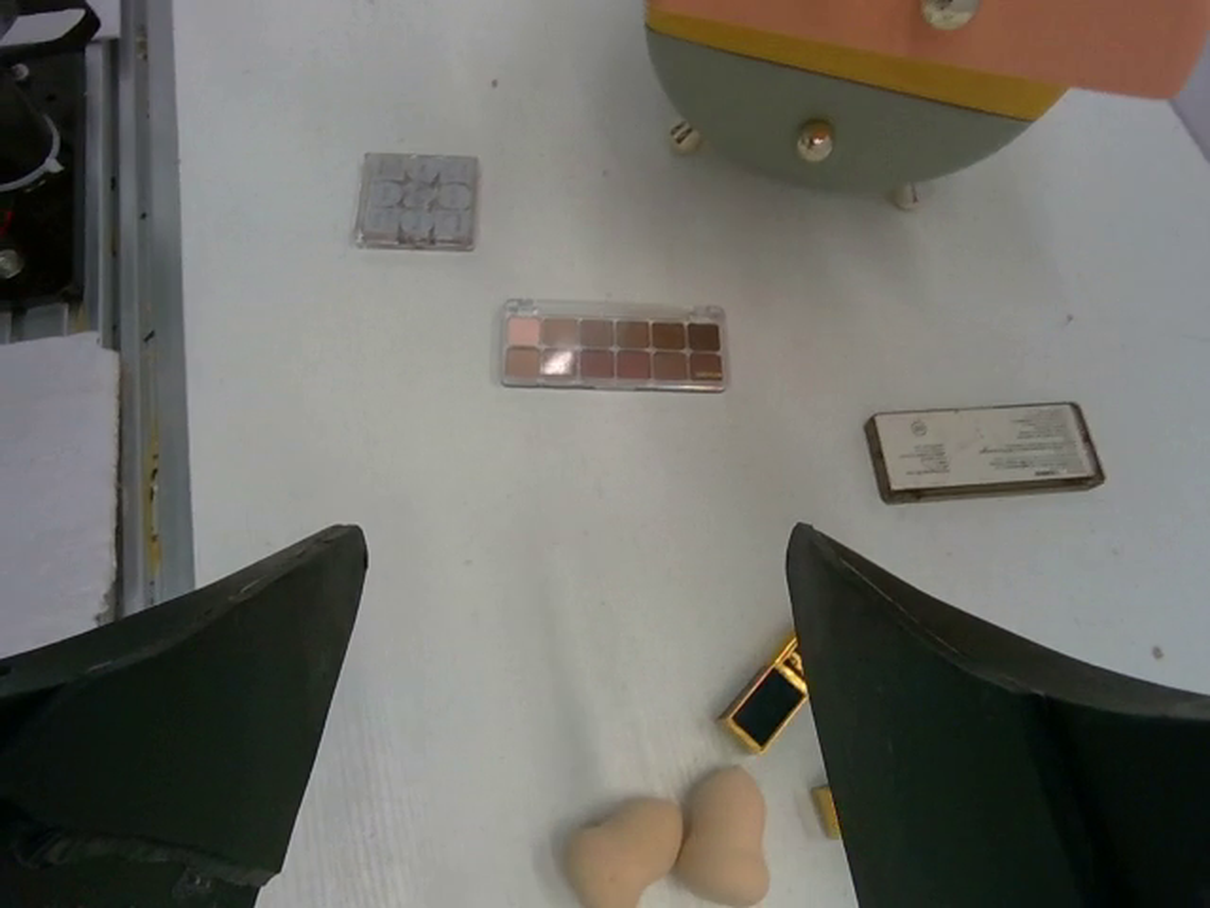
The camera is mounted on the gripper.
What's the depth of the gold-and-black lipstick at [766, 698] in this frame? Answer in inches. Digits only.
13.5

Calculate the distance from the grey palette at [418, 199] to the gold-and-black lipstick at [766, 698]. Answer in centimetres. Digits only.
35.0

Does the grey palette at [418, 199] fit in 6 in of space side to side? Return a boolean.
true

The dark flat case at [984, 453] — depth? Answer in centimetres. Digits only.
41.4

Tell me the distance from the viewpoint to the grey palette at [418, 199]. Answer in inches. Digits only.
17.9

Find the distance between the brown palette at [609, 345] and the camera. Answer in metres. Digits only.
0.429

